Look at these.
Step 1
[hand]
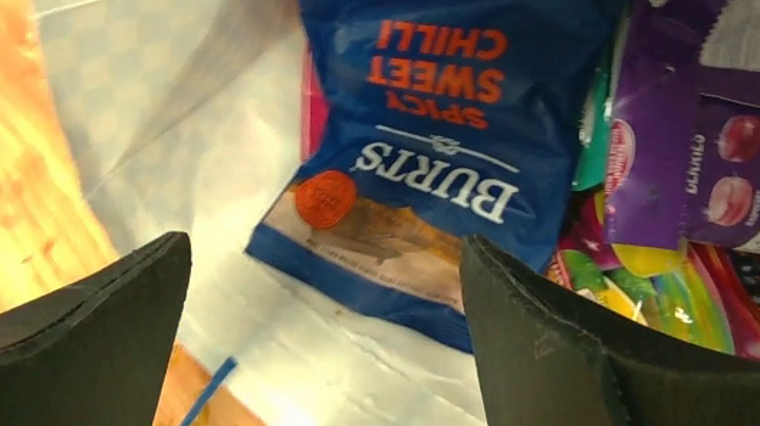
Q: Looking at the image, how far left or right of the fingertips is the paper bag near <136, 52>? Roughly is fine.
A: Left: 7cm
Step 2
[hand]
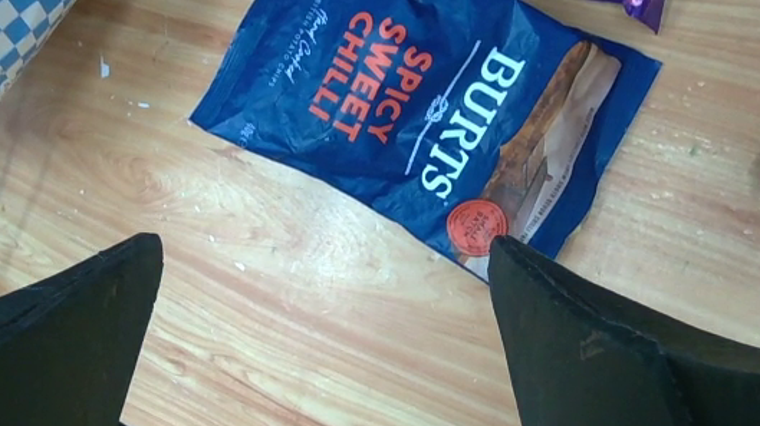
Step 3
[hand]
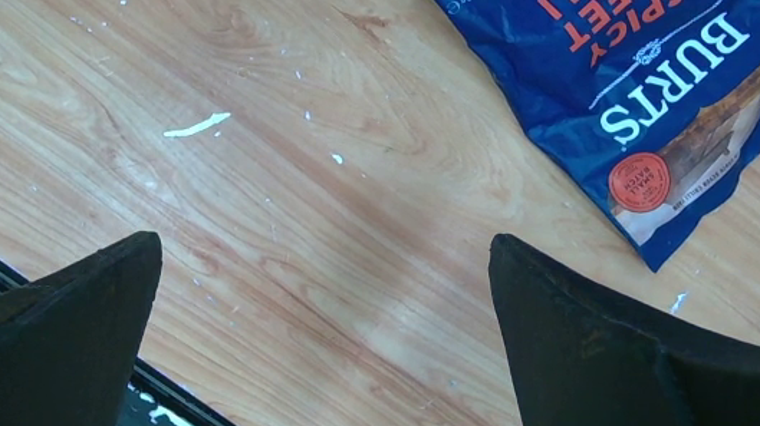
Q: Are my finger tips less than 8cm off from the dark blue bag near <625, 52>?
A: Nope
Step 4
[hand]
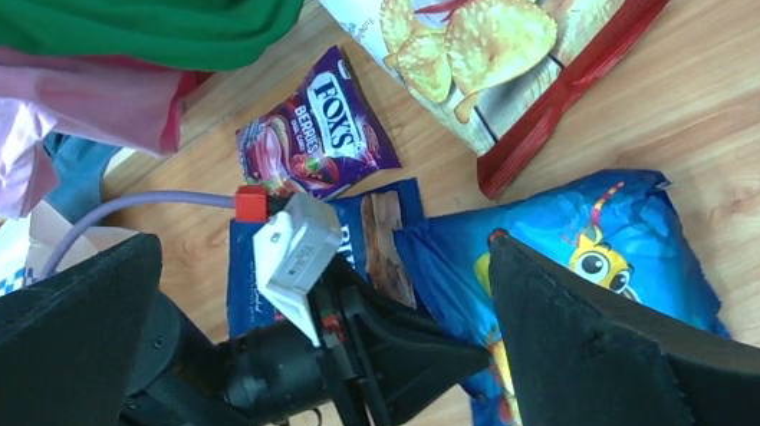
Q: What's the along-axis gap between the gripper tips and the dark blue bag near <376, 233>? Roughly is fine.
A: Roughly 18cm
